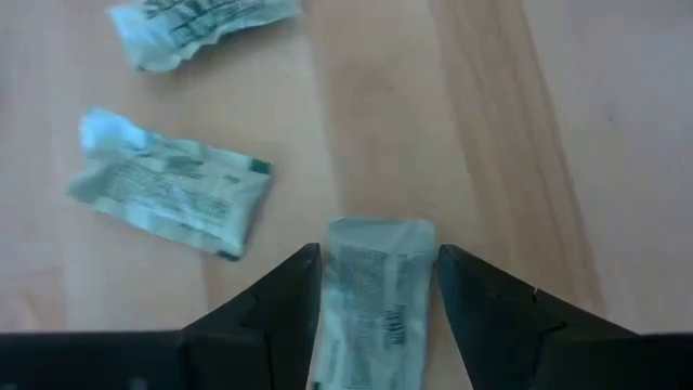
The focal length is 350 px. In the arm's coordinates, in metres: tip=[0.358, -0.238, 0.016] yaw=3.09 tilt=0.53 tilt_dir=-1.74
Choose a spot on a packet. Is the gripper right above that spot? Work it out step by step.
Packet: at (378, 244)
Where the gripper would land: (382, 259)
Error right in the picture ≈ -0.001 m
Error up in the picture ≈ 0.005 m
Picture right, in the arm's axes = (cos(yaw), sin(yaw)) = (cos(3.09), sin(3.09)) = (-0.999, 0.052)
Picture up, in the arm's axes = (-sin(yaw), cos(yaw)) = (-0.052, -0.999)
Move = error right × picture right + error up × picture up = -0.001 × (-0.999, 0.052) + 0.005 × (-0.052, -0.999) = (0.001, -0.005) m
Target = tip + move = (0.358, -0.238) + (0.001, -0.005) = (0.359, -0.243) m
Distance to move = √(0.001² + (-0.005)²) = 0.005 m
Lined up (within 0.02 m)? 0.005 < 0.02, so yes
